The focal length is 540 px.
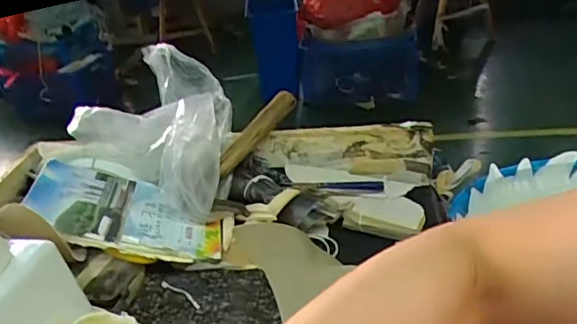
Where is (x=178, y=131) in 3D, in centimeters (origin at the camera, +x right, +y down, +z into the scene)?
(-11.0, -3.0, 53.4)

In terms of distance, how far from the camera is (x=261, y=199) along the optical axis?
631 mm

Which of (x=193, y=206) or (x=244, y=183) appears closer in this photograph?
(x=193, y=206)

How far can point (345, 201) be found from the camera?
63.3cm

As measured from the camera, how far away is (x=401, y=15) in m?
2.266

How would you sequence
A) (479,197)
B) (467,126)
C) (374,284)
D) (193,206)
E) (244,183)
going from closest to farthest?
(374,284), (193,206), (244,183), (479,197), (467,126)

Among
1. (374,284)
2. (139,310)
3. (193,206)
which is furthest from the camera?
(193,206)

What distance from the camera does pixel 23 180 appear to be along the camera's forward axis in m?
0.670

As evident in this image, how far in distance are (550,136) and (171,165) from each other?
188.3 cm

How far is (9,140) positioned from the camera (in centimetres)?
252.9

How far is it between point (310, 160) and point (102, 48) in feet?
7.568

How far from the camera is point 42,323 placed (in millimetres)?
441

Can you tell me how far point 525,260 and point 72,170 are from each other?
1.696ft

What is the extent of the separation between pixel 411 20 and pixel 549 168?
1587 mm

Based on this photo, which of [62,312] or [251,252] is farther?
[251,252]

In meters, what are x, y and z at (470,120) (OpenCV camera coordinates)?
(0.694, -0.160, 2.049)

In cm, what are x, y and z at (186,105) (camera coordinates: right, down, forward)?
(-10.4, -5.8, 54.5)

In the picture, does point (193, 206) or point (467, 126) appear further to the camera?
point (467, 126)

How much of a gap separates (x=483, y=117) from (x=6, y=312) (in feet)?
6.396

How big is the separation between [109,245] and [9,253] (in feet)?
0.346

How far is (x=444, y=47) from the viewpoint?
254.1 centimetres

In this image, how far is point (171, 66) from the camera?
68.2cm

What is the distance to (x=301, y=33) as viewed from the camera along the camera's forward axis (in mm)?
2525
